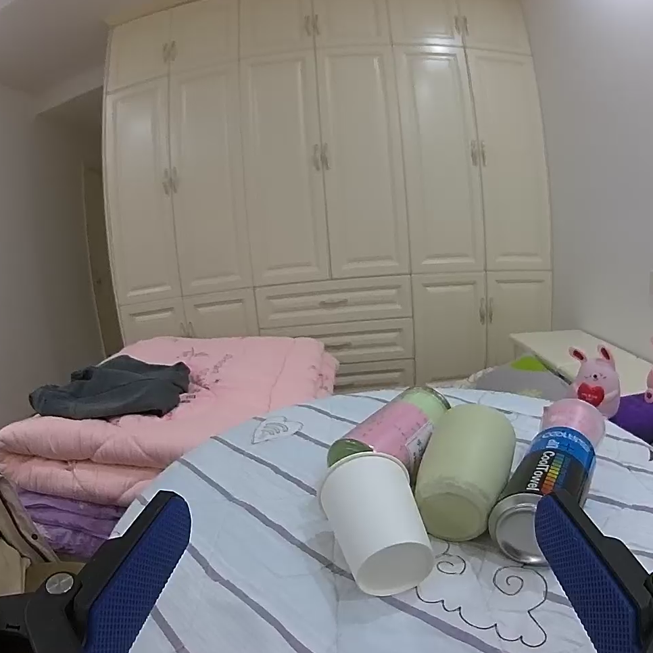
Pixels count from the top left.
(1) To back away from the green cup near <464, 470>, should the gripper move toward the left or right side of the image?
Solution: left
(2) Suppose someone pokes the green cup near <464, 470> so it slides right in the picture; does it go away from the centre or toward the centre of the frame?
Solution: away from the centre
